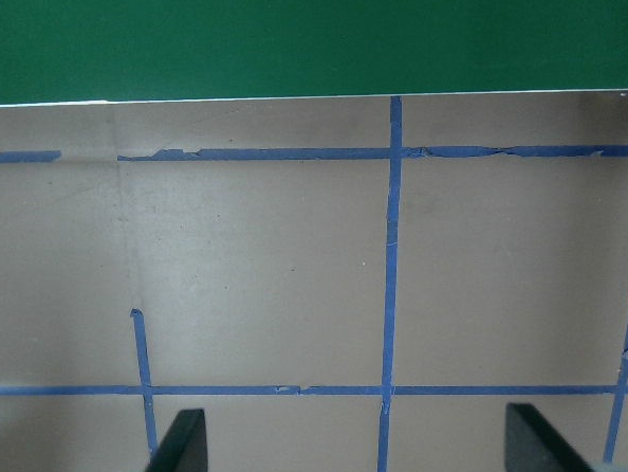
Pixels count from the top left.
1. How far would I have to move to get from the spot at pixel (x=587, y=158) to the spot at pixel (x=440, y=176) in a straight line?
A: 8.7 cm
B: 19.7 cm
C: 13.1 cm
C
2. How far would I have to move to get from the spot at pixel (x=418, y=221) to the spot at pixel (x=23, y=411) in a straight line?
A: 45.1 cm
B: 24.1 cm
A
3. How far would I have to move to get from the spot at pixel (x=32, y=182) to the spot at pixel (x=56, y=459) in a straight line?
A: 8.5 cm
B: 16.0 cm
C: 30.3 cm
D: 57.3 cm
C
4. For the spot at pixel (x=56, y=459) and the spot at pixel (x=440, y=176), whose distance to the camera is larger?
A: the spot at pixel (x=440, y=176)
B: the spot at pixel (x=56, y=459)
B
